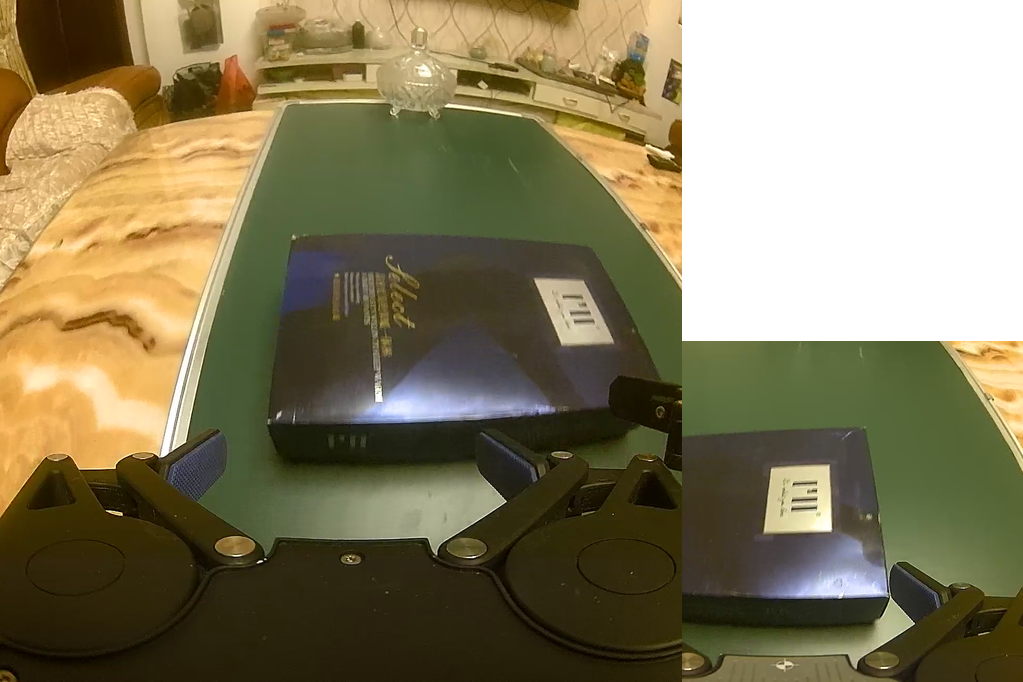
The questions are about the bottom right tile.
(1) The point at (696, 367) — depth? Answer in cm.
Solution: The point at (696, 367) appears at a camera distance of 48.9 cm.
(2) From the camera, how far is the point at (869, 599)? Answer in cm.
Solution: In camera coordinates, the point at (869, 599) has a depth of 20.7 cm.
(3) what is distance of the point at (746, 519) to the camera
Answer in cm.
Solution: The point at (746, 519) appears at a camera distance of 23.3 cm.
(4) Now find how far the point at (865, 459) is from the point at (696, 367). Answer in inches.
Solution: Between the point at (696, 367) and the point at (865, 459), the distance is 15.9 in.
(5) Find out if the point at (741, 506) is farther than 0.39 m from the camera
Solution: No
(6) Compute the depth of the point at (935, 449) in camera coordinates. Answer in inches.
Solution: Measured from the camera, the point at (935, 449) is 14.8 in away.
